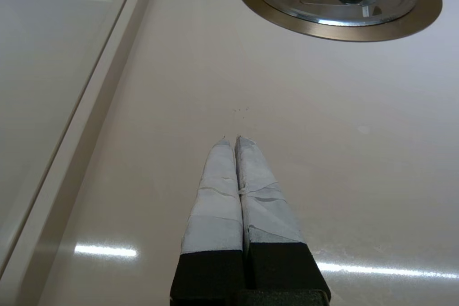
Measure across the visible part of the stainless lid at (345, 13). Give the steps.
Physical span ~ 17.0 cm
Endpoints: (284, 13), (407, 13)
Apparent span = 407 - 284 = 123 px
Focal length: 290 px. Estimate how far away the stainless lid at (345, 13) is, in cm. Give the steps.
Depth = focal length * physical span / apparent span = 290 * 17.0 / 123 = 40.1 cm
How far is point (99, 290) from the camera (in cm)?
20.9
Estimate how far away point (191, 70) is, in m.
0.347
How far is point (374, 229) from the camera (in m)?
0.235
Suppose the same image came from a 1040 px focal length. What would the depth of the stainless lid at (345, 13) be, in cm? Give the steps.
Depth = focal length * physical span / apparent span = 1040 * 17.0 / 123 = 143.7 cm
